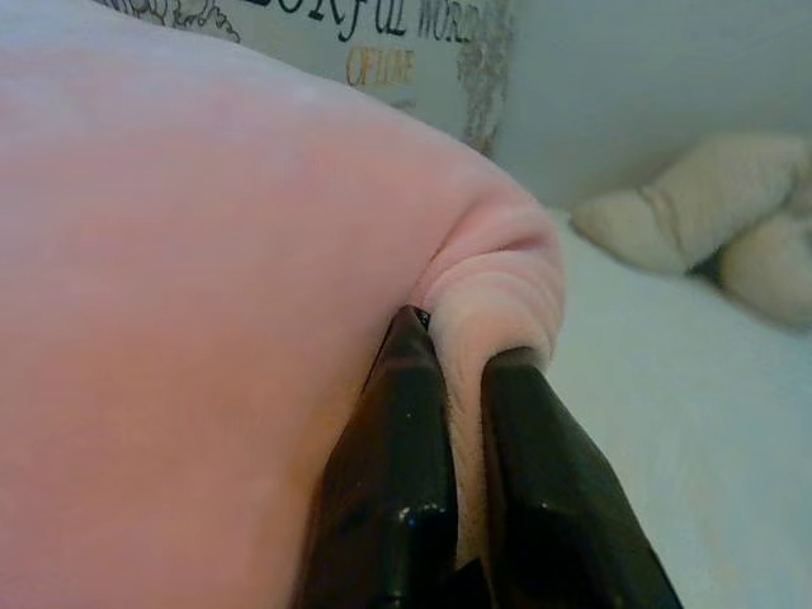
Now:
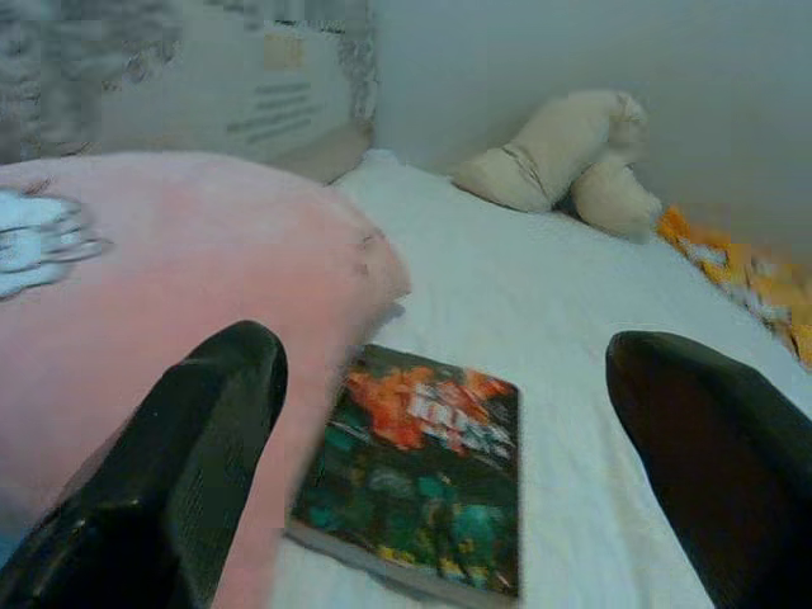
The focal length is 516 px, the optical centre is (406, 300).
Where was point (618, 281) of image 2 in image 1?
[765, 399]
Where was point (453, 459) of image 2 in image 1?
out of view
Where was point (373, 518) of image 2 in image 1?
out of view
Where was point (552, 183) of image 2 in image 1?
[696, 242]
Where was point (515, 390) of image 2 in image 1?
out of view
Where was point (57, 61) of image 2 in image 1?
out of view
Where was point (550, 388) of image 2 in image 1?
out of view
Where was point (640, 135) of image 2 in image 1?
out of view
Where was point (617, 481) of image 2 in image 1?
out of view
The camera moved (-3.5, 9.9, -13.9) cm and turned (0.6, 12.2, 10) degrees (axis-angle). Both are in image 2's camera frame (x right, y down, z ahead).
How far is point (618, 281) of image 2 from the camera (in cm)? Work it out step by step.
Match in image 1: (765, 399)
Lens distortion: small
Without the rotation = (765, 399) rotated by (-0.6, -12.2, -10) degrees = (632, 345)
Disparity in y = 345 - 281 = 64 px
Pixels from centre = 345 - 300 = 45 px
Depth = (focal length × move down - pixels from centre × move ahead) / disparity = (516 × 9.9 - 45 × (-13.9)) / 64 = (5108.4 - (-625.5)) / 64 = 5733.9 / 64 = 89.6 cm
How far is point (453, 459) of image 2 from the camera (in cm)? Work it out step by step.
Match in image 1: out of view, so can't triangulate
Depth ≈ 36.6 cm
